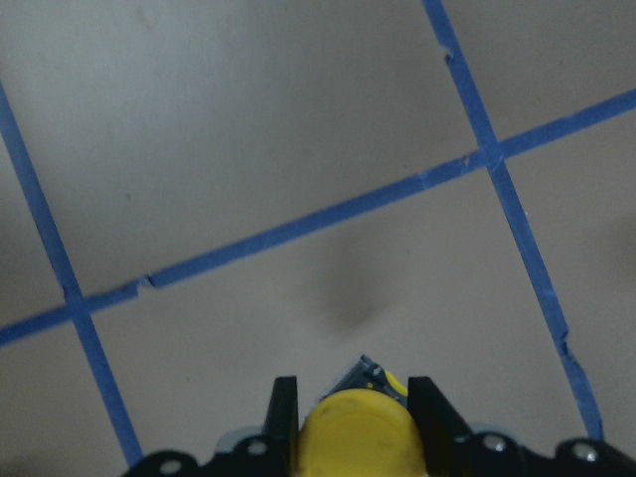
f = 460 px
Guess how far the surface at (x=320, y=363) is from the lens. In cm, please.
25.0 centimetres.

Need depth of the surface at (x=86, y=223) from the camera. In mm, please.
Roughly 253 millimetres from the viewpoint.

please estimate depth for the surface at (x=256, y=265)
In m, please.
The surface at (x=256, y=265) sits about 0.251 metres away.

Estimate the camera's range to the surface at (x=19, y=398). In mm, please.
The surface at (x=19, y=398) sits about 253 millimetres away.

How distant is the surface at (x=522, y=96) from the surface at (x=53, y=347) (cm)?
Looks like 29.1 centimetres.

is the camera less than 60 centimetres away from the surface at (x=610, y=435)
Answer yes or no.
yes

